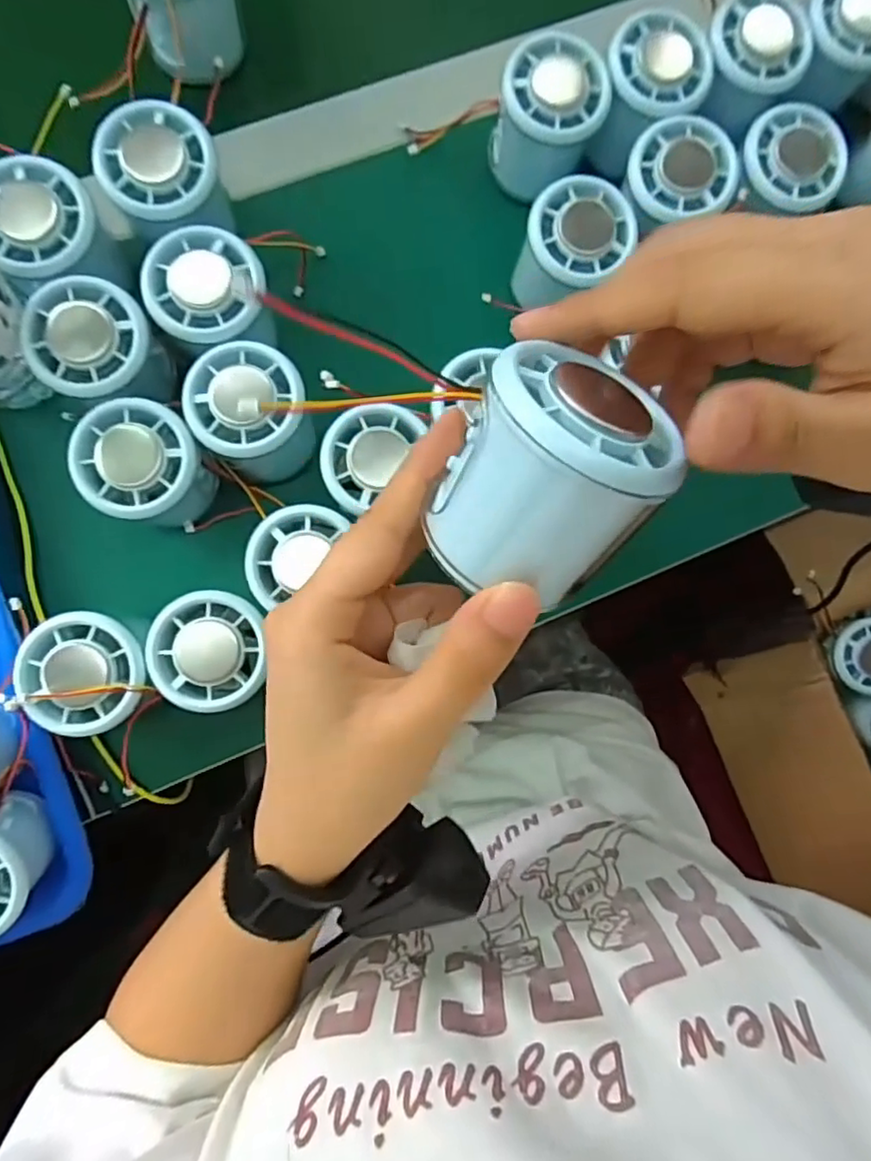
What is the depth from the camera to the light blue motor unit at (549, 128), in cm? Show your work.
Edge pixels: (582, 39), (505, 193)
Real size parallel to the image plane ≈ 9.7 cm
Size in pixels = √((582 − 505)² + (193 − 39)²) = 172 px
Focal length ≈ 610 px
Distance from the camera = focal length × real size / size in pixels = 610 × 9.7 / 172 = 34.4 cm
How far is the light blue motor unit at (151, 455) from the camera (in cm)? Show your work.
Edge pixels: (70, 478), (216, 478)
Real size parallel to the image plane ≈ 7.5 cm
Size in pixels = 216 − 70 = 146 px
Distance from the camera = focal length × real size / size in pixels = 610 × 7.5 / 146 = 31.3 cm
